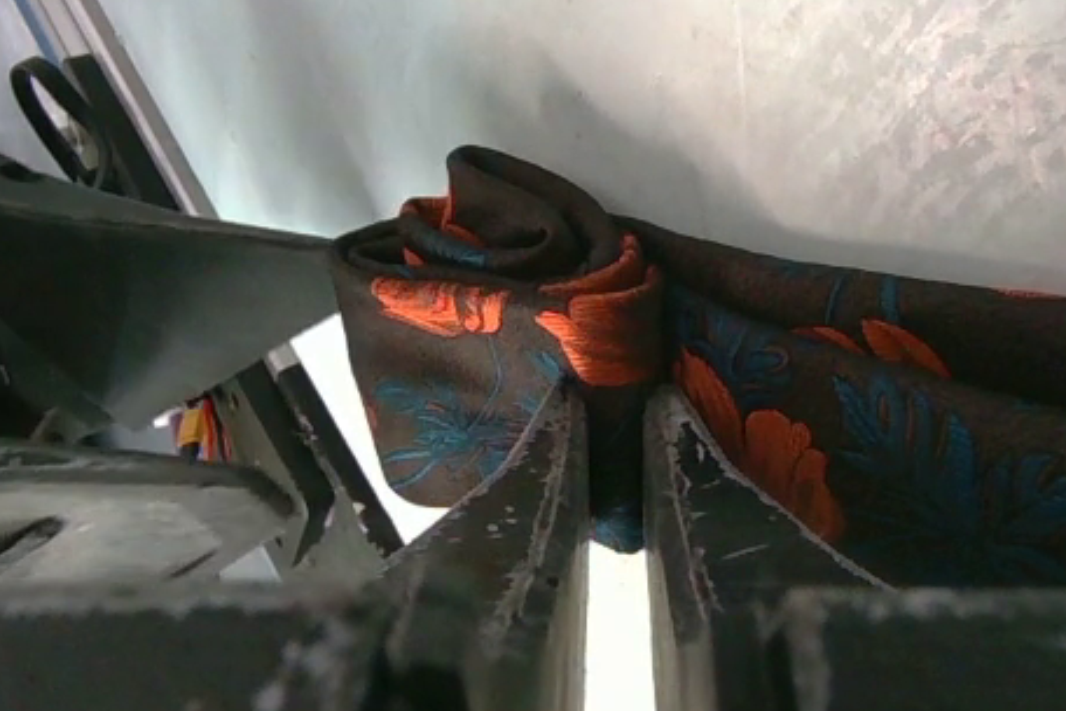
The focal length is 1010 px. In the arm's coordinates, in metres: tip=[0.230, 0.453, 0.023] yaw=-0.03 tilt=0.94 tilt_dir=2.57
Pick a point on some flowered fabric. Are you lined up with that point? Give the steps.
Flowered fabric: pixel (1004, 436)
Going straight down, the gripper lands at: (694, 364)
Error right in the picture: about 0.055 m
Error up in the picture: about 0.021 m, after correcting for the viewing angle (in raw pixels, the point is below the landing spot)
Picture right, in the arm's axes = (cos(yaw), sin(yaw)) = (cos(-0.03), sin(-0.03)) = (1.000, -0.030)
Picture up, in the arm's axes = (-sin(yaw), cos(yaw)) = (0.030, 1.000)
Move = error right * picture right + error up * picture up = 0.055 * (1.000, -0.030) + 0.021 * (0.030, 1.000) = (0.056, 0.019) m
Target = tip + move = (0.230, 0.453) + (0.056, 0.019) = (0.286, 0.472) m
Length of the move = sqrt(0.056^2 + 0.019^2) = 0.059 m
Lined up (within 0.02 m)? 0.059 >= 0.02, so no
